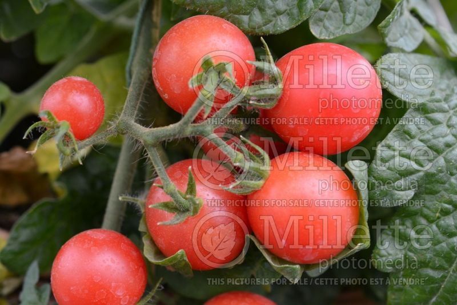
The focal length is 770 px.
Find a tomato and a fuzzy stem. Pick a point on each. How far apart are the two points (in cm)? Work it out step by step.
Tomato: pixel (326, 98), depth ≈ 18.6 cm
Fuzzy stem: pixel (121, 185), depth ≈ 22.1 cm
Gap in the image plane ≈ 5.9 cm
Depth gap = 22.1 − 18.6 = 3.5 cm
Total distance = √(gap in the image plane² + depth gap²) = √(5.9² + 3.5²) = 6.9 cm
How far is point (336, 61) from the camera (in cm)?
18.8
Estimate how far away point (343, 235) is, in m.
0.183
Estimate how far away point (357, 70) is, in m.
0.189
